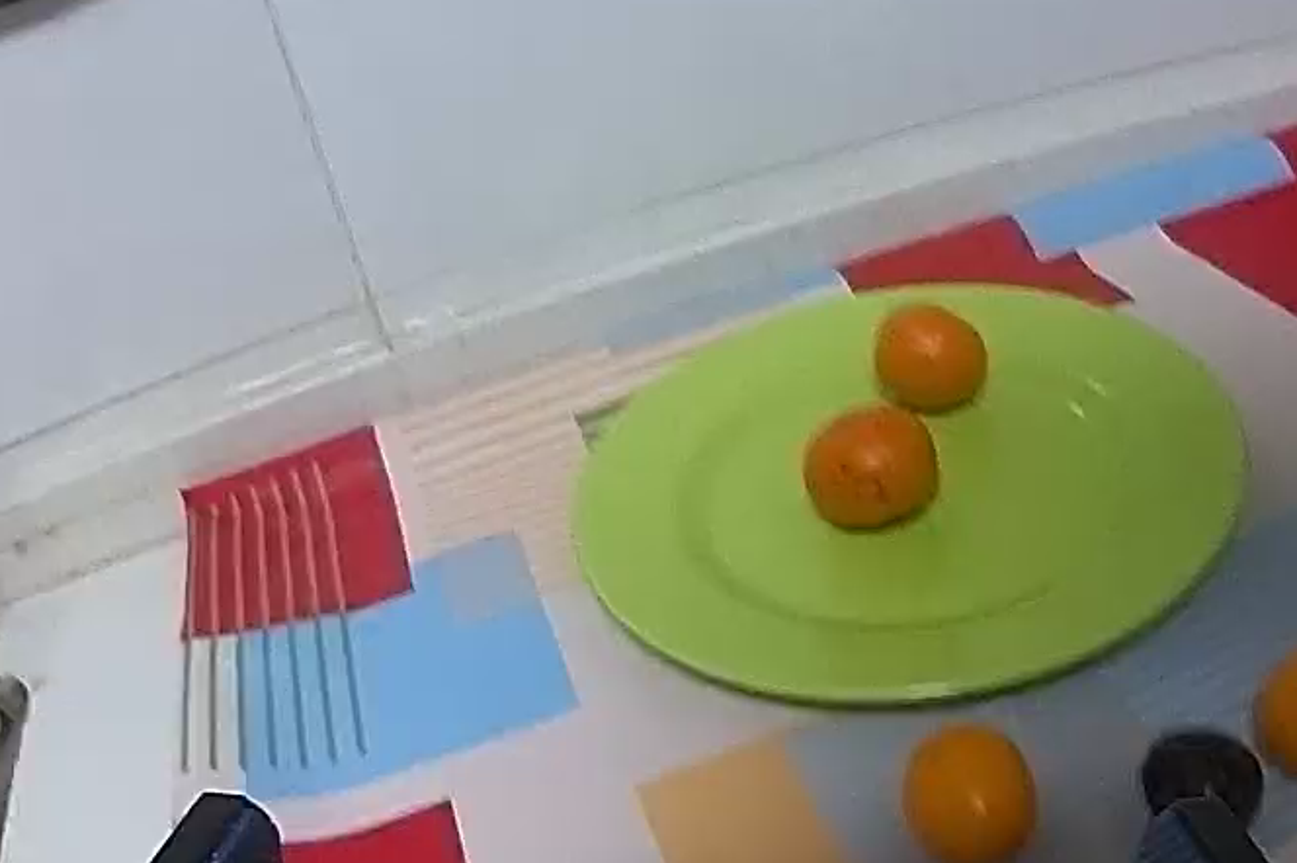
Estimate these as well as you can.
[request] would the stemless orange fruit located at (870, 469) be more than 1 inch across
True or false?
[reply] True
